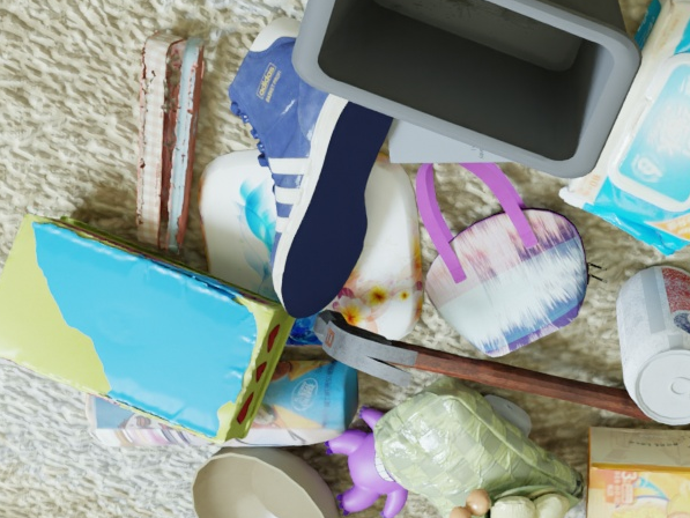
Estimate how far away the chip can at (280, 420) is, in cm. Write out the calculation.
Edges: (87, 406), (359, 402)
Actual span across the view ≈ 24.1 cm
Span in the image = √((359 − 87)² + (406 − 402)²) = 272 px
Focal length ≈ 1060 px
Distance = focal length × actual span ÷ span in the image = 1060 × 24.1 ÷ 272 = 93.9 cm
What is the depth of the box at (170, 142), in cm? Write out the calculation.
Edges: (174, 33), (158, 249)
Actual span across the view ≈ 17.4 cm
Span in the image = √((174 − 158)² + (249 − 33)²) = 217 px
Distance = focal length × actual span ÷ span in the image = 1060 × 17.4 ÷ 217 = 85.0 cm
